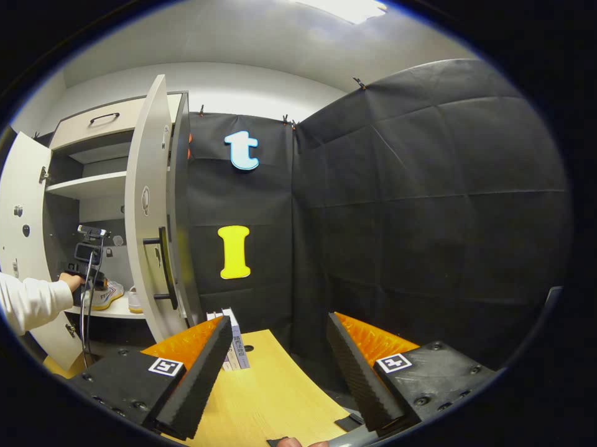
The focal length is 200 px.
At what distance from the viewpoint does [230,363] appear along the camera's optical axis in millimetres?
532

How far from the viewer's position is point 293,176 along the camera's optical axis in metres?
1.26

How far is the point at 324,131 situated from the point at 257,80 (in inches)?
38.23

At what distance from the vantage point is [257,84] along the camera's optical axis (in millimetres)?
1253

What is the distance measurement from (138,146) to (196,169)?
0.84 m

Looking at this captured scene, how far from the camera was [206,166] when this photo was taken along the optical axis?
971 millimetres

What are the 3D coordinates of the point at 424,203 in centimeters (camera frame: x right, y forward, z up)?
(42.8, 57.9, 7.6)

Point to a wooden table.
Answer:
(268, 397)

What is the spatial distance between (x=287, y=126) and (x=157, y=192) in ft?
3.93

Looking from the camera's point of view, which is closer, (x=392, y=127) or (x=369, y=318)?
(x=392, y=127)

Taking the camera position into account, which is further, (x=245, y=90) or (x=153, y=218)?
(x=245, y=90)

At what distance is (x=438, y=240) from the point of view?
0.53 m

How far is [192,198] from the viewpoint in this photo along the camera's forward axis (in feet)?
3.06

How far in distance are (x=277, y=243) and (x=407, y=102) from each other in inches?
42.41

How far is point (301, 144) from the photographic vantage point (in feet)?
3.96

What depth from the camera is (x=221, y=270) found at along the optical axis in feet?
3.29

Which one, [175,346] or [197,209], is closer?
[175,346]

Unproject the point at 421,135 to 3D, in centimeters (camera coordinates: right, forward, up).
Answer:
(45.0, 55.3, 35.7)

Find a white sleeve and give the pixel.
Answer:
[30, 301]
